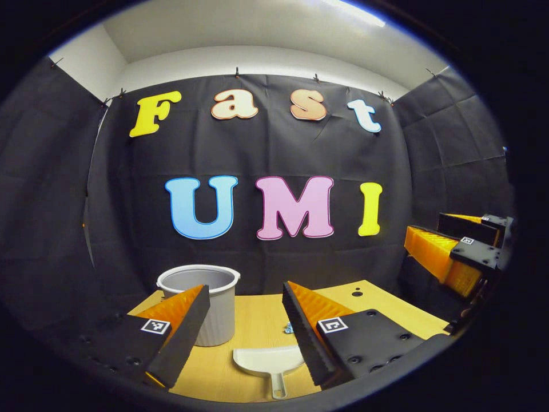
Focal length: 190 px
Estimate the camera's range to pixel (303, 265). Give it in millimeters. About 821 mm
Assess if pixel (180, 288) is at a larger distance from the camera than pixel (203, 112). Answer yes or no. No
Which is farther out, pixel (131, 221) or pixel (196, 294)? Pixel (131, 221)
